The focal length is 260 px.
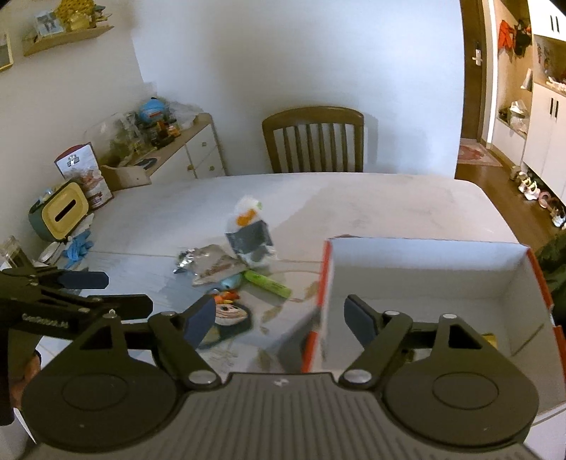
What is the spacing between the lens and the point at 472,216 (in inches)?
16.89

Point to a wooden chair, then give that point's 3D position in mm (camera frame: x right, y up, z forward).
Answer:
(313, 140), at (141, 429, 1143)

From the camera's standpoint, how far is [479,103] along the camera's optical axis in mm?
2005

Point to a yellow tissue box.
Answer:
(60, 212)

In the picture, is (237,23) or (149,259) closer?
(149,259)

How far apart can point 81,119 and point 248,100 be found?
767 millimetres

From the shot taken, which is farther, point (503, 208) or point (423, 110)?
point (503, 208)

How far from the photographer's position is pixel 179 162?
3.145 ft

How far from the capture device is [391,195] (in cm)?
51.6

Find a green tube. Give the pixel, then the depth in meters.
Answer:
(269, 283), 0.380 meters

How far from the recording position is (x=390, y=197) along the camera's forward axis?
1.690ft

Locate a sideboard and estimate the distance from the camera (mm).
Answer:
(184, 149), 992 mm

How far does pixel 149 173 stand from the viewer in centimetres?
79.4

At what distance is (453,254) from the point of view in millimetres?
262

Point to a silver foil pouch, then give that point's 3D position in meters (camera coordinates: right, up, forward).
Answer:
[209,264], at (-0.112, -0.045, 0.389)

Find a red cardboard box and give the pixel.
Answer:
(530, 280)

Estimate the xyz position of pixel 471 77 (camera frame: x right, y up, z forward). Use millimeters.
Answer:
(1977, 1646, 1851)

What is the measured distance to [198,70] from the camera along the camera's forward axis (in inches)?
40.93

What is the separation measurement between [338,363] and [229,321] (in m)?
0.148

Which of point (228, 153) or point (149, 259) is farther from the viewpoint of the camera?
point (228, 153)

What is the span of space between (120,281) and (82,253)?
21.2 centimetres

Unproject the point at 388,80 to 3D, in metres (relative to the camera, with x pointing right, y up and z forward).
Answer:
(0.469, 0.679, 0.951)

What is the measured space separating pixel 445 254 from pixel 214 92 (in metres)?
1.217
